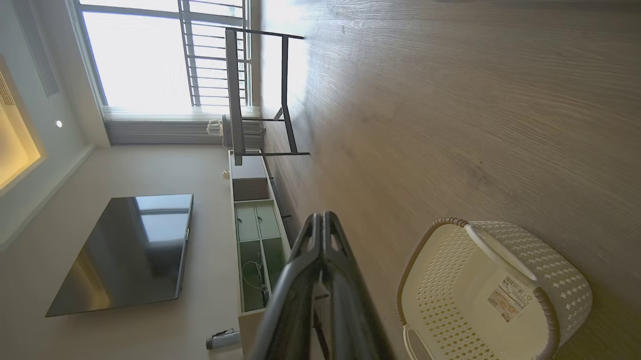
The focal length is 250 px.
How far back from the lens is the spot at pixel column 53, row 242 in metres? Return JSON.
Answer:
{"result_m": 1.67}
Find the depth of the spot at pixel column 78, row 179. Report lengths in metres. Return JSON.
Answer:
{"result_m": 2.29}
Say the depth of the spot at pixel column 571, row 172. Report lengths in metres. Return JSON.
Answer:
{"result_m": 0.35}
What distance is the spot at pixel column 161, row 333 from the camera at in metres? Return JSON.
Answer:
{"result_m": 1.31}
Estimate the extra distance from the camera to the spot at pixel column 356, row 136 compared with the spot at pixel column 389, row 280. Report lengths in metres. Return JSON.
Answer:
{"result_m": 0.16}
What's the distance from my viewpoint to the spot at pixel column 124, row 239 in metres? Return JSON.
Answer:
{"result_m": 1.68}
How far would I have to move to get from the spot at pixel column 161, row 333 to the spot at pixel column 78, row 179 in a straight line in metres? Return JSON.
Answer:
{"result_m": 1.95}
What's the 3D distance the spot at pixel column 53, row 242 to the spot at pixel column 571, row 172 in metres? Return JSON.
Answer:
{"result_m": 2.68}
